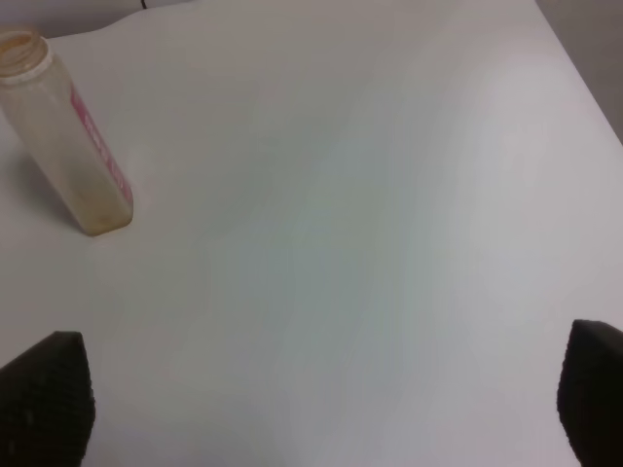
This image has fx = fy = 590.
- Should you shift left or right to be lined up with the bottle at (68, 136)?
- I'd say left.
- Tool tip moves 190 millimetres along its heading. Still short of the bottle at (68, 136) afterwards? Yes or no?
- Yes
